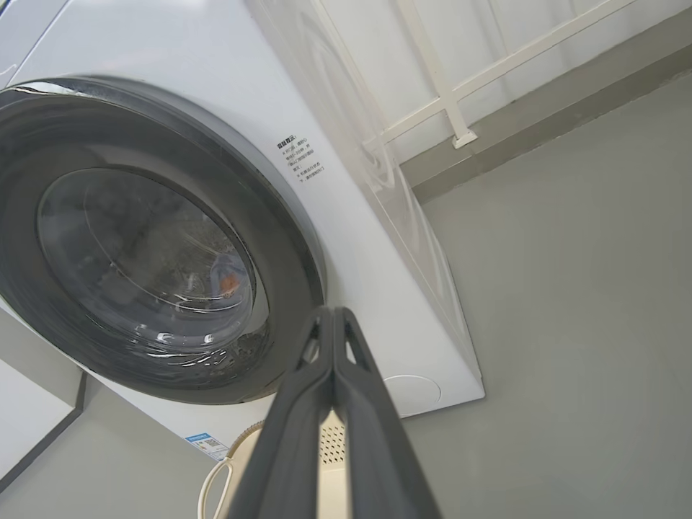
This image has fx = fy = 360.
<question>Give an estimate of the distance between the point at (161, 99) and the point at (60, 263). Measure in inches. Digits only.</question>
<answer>11.8</answer>
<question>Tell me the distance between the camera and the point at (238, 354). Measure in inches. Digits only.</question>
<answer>18.2</answer>
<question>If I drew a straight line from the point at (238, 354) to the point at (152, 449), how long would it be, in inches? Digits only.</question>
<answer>28.3</answer>
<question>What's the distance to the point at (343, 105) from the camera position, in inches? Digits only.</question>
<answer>18.6</answer>
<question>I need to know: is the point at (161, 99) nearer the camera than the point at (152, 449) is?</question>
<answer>yep</answer>
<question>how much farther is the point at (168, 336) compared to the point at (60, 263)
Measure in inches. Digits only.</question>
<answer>2.7</answer>
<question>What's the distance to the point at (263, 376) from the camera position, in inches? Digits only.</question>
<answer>17.9</answer>
